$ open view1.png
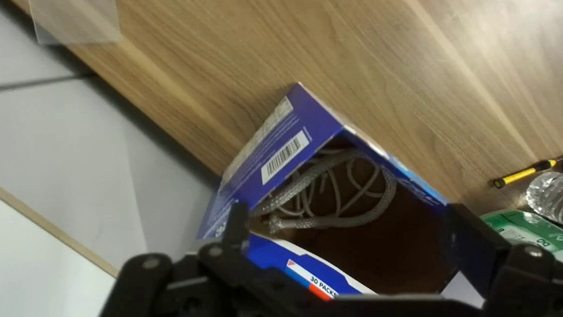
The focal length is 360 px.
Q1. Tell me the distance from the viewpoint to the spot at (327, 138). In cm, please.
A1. 23.5 cm

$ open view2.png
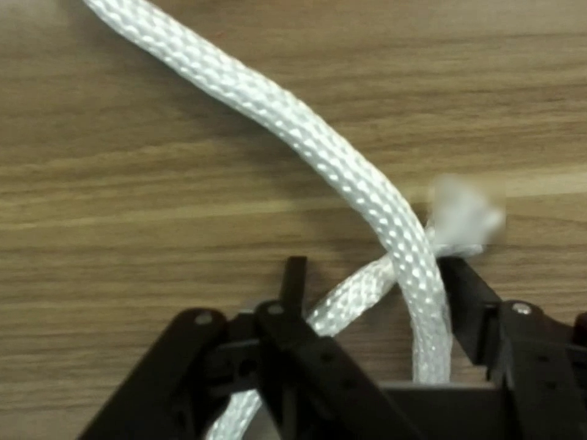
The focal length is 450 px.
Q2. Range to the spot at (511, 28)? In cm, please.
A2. 15.2 cm

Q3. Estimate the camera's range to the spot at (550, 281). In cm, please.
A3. 17.3 cm

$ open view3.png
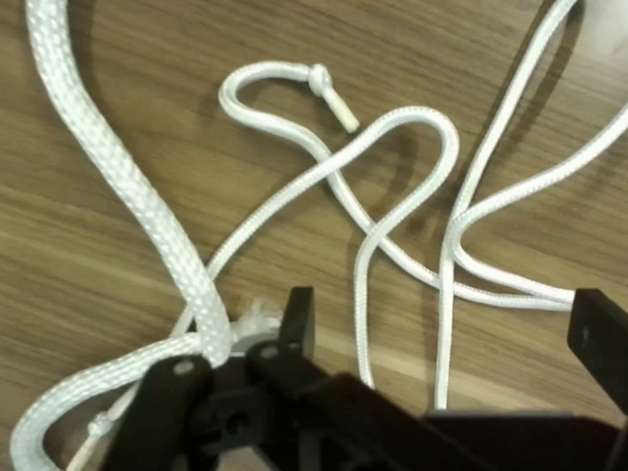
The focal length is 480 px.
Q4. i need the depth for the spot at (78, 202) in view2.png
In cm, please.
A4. 16.1 cm

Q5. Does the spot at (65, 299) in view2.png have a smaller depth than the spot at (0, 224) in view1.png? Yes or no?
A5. yes

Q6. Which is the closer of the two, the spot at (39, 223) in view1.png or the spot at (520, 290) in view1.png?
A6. the spot at (520, 290) in view1.png

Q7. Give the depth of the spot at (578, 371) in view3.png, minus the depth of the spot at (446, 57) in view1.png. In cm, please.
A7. -21.3 cm

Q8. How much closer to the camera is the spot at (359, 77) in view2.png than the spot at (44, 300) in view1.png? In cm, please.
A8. 4.1 cm

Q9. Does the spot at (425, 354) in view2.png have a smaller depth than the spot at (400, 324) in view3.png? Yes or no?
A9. yes

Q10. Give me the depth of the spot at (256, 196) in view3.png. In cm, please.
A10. 22.4 cm

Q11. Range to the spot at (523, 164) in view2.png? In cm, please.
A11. 16.3 cm

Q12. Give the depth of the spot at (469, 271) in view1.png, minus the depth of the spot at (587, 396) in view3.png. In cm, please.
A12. -11.4 cm

